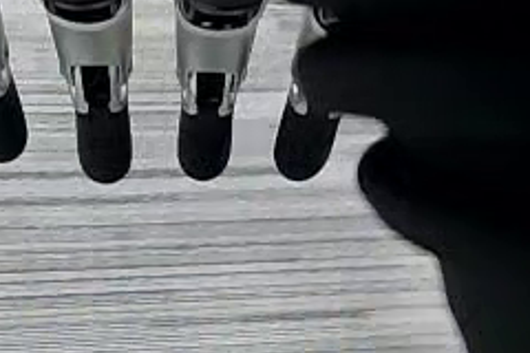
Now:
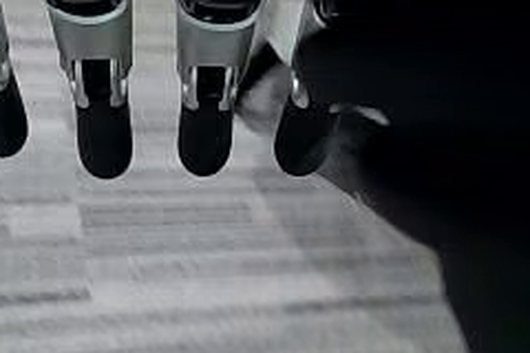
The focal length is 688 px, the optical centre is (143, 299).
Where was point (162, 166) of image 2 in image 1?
hidden
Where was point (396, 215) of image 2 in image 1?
on the gripper
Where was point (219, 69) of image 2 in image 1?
on the gripper
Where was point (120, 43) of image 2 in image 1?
on the gripper
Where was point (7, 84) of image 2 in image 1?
on the gripper
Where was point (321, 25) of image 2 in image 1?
on the gripper
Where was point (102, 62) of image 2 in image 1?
on the gripper
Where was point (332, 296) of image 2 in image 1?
out of view
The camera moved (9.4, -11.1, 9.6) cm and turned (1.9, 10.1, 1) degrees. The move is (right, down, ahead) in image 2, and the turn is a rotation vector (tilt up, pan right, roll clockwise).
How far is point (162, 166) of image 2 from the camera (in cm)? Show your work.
Same point in image 1: hidden, so can't triangulate
Depth ≈ 74.1 cm
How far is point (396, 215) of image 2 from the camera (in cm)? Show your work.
Same point in image 1: it moves with the camera, so can't triangulate
Depth ≈ 7.4 cm
